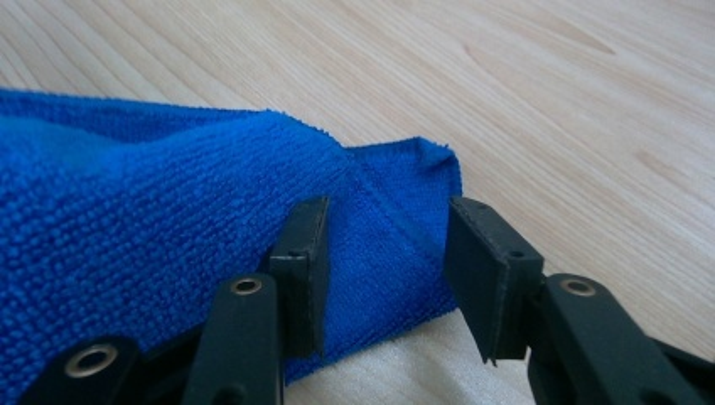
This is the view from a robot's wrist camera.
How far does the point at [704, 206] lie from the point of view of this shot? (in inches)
5.6 inches
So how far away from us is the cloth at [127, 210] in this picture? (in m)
0.078 meters
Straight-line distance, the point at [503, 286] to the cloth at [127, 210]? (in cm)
7.9 centimeters
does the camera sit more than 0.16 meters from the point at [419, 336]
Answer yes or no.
no
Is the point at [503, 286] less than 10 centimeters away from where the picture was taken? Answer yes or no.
yes
